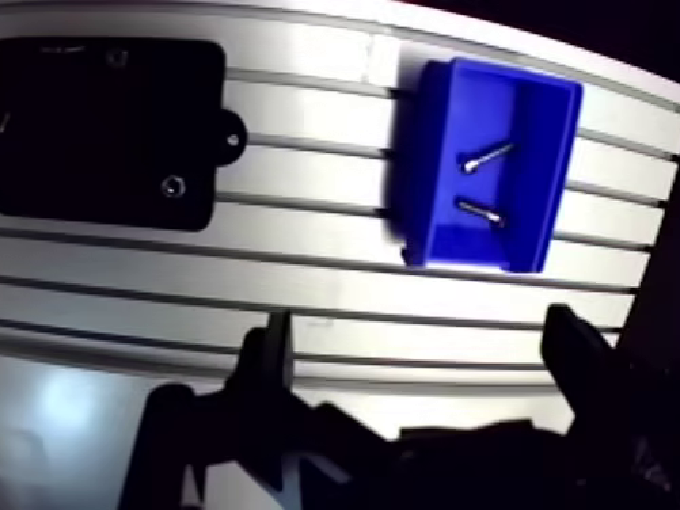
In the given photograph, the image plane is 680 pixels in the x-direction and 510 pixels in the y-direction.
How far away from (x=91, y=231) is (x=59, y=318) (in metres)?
0.10

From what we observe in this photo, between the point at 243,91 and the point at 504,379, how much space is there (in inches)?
15.22

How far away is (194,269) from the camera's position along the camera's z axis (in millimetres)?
439

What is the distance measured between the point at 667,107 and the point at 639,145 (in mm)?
51

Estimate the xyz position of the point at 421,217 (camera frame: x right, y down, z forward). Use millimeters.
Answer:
(60, -28, 384)

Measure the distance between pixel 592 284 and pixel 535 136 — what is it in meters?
0.20

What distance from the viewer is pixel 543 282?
1.588 ft

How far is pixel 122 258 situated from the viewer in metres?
0.43

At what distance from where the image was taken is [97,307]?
0.44 meters

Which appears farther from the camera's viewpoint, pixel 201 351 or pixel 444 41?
pixel 201 351

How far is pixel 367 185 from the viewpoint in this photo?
423mm

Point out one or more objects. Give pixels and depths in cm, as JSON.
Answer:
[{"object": "table", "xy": [297, 278], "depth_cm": 45.2}, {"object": "black tray", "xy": [82, 134], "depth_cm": 37.1}, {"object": "flatter bolt", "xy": [481, 210], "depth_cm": 43.0}, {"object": "blue bin", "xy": [414, 163], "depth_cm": 40.5}, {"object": "slanted bolt", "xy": [490, 155], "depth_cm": 40.8}]

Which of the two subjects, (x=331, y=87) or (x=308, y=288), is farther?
(x=308, y=288)

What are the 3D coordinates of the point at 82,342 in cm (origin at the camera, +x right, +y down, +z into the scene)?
(-25.2, 8.5, 46.1)

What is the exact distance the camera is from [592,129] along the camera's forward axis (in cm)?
41.9

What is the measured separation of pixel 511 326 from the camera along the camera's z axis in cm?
50.3

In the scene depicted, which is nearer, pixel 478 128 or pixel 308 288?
pixel 478 128

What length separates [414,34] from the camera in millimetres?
385
